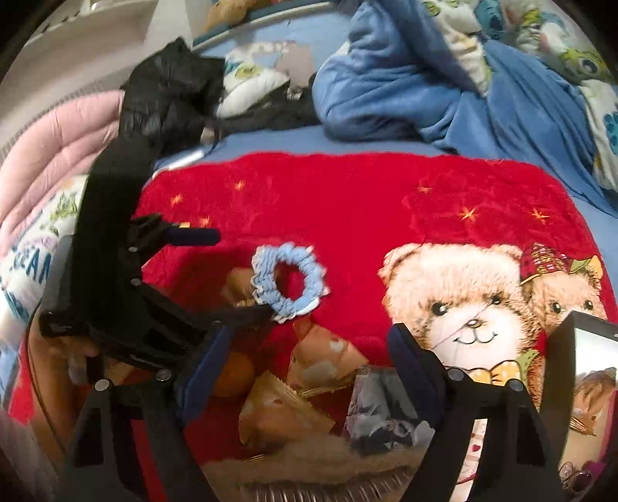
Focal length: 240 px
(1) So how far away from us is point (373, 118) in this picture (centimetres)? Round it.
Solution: Somewhere near 40 cm.
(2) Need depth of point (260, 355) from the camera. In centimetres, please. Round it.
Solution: 17 cm.
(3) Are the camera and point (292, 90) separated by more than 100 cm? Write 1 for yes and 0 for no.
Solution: 0
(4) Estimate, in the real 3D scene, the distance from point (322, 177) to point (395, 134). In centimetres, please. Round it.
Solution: Just about 24 cm.
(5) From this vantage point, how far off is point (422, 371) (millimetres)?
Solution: Around 73 mm.
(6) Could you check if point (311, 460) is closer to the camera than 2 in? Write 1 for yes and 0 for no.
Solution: 0
